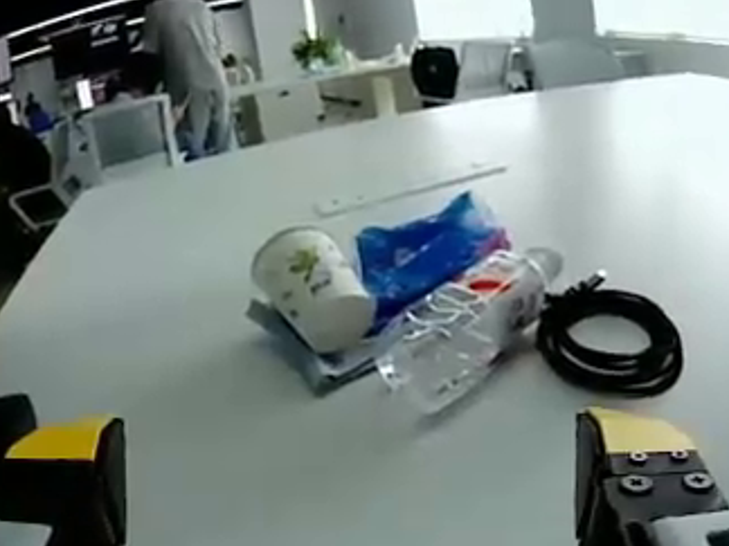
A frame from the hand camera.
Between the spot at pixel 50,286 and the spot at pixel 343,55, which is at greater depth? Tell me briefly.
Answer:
The spot at pixel 343,55 sits farther back.
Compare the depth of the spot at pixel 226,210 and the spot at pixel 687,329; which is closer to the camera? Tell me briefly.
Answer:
The spot at pixel 687,329 is closer to the camera.
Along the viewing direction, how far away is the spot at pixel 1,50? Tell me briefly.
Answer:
That's 87.9 inches.
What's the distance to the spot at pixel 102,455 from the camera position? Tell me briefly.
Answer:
The camera is 3.5 inches from the spot at pixel 102,455.
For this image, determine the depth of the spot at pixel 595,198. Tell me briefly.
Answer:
It's roughly 21.3 inches from the lens.
